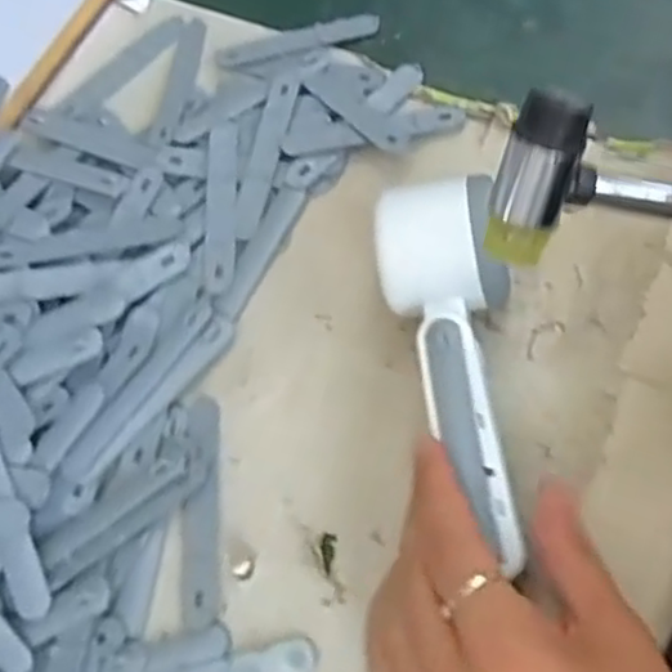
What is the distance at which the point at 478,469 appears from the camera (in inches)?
13.02

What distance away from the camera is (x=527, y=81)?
1.431 feet

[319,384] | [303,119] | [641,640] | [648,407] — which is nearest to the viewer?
[641,640]

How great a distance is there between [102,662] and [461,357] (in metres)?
0.188

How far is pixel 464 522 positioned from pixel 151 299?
0.196 meters

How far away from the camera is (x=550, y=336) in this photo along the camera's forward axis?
38.5 cm

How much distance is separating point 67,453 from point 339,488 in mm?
120

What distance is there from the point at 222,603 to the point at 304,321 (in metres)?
0.125

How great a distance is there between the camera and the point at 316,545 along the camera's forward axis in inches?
14.74

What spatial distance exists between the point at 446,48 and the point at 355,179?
0.096 metres

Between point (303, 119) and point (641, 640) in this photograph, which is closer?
point (641, 640)

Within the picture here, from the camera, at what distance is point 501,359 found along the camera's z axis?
0.385 m

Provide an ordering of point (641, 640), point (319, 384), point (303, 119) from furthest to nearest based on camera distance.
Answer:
1. point (303, 119)
2. point (319, 384)
3. point (641, 640)

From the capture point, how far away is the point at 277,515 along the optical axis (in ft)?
1.270

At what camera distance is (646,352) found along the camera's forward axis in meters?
0.372

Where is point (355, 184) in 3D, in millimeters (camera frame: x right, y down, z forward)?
(10, -77, 429)

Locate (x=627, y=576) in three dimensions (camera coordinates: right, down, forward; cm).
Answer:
(11.4, 9.2, 34.1)

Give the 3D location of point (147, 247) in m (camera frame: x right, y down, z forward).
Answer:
(-0.093, -0.045, 0.432)

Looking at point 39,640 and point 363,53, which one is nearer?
point 39,640

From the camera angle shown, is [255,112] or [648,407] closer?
[648,407]

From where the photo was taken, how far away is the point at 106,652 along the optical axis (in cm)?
37.7

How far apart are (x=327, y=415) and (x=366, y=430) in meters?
0.019

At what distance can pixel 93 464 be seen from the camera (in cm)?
39.9
